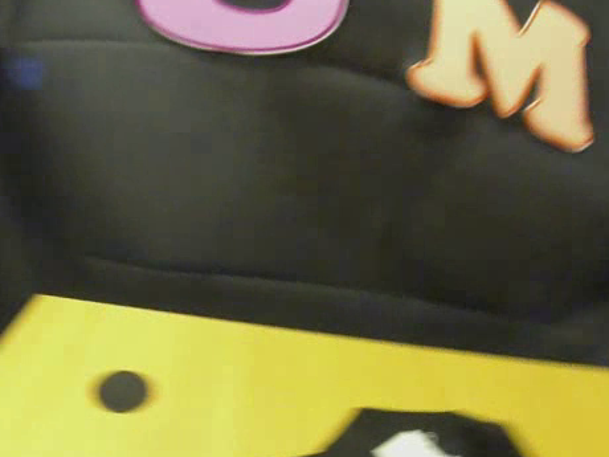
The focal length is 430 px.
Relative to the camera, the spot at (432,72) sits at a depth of 0.509 m.
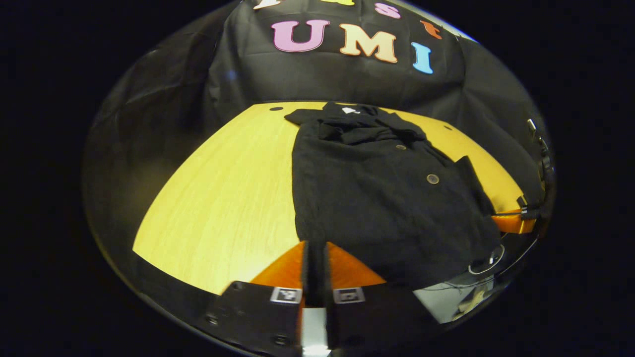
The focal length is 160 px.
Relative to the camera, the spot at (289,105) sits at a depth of 0.569 m.
